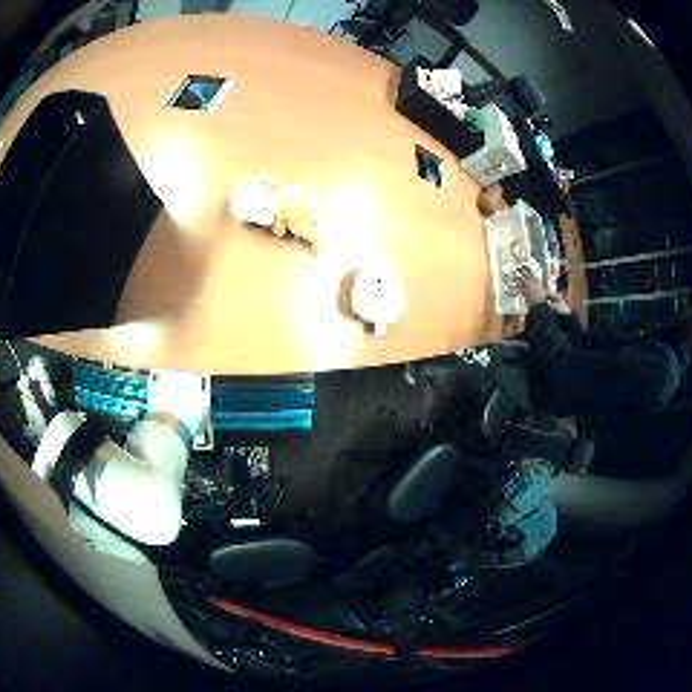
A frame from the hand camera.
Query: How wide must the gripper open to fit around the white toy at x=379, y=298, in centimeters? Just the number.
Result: 12.5
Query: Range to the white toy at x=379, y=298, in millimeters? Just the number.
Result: 424
